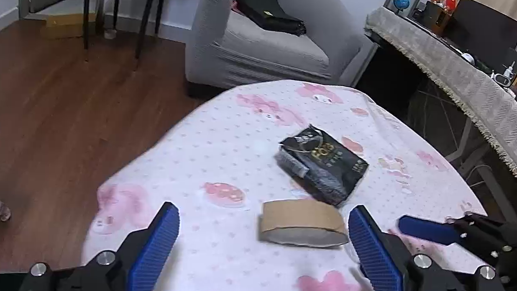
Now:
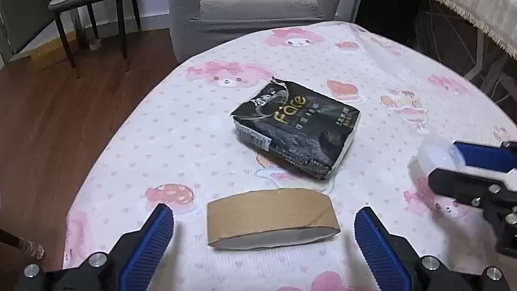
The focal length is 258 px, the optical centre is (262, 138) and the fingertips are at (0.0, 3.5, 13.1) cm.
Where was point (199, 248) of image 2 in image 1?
[247, 236]
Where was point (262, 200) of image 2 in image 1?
[306, 207]
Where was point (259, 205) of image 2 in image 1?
[305, 210]
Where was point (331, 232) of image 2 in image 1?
[341, 242]
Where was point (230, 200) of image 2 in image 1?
[284, 203]
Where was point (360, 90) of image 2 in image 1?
[365, 150]
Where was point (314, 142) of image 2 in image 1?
[338, 178]
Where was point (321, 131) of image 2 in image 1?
[343, 172]
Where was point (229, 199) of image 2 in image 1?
[283, 202]
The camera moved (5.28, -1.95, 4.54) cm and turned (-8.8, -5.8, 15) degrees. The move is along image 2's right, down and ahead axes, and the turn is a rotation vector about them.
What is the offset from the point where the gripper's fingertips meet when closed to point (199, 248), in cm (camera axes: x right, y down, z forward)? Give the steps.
Same point in image 1: (247, 236)
Lens distortion: large, but it has little effect on this depth
Corrected for the turn = (247, 236) rotated by (8.8, 5.8, -15) degrees = (293, 191)
Parallax in x = 293 - 199 = 94 px
Pixels from centre = 293 - 262 = 31 px
Depth = (focal length * move right - pixels from centre * move ahead) / parallax = (258 * 5.28 - 31 * 4.54) / 94 = (1362.24 - 140.74) / 94 = 1221.5 / 94 = 13.0 cm
Right of the camera ≈ -3.4 cm
Down from the camera ≈ 6.1 cm
From the fingertips = (right, down, depth) - fingertips = (-3.4, 6.1, 13.0) - (0.0, 3.5, 13.1) = (-3.4, 2.6, -0.1) cm
If I closed now, would that point be between the fingertips? no
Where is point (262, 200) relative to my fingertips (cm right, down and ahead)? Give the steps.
Same point in image 1: (306, 207)
Lens distortion: small
Corrected for the turn = (306, 207) rotated by (8.8, 5.8, -15) degrees = (343, 151)
Parallax in x = 343 - 262 = 81 px
Pixels from centre = 343 - 262 = 81 px
Depth = (focal length * move right - pixels from centre * move ahead) / parallax = (258 * 5.28 - 81 * 4.54) / 81 = (1362.24 - 367.74) / 81 = 994.5 / 81 = 12.3 cm
Right of the camera = (x - centre x) * depth / focal length = (262 - 262) * 12.3 / 258 = 0.0 cm
Down from the camera = (y - centre y) * depth / focal length = (200 - 138) * 12.3 / 258 = 3.0 cm
From the fingertips = (right, down, depth) - fingertips = (0.0, 3.0, 12.3) - (0.0, 3.5, 13.1) = (0.0, -0.5, -0.8) cm
If I closed now, would that point be between the fingertips? yes
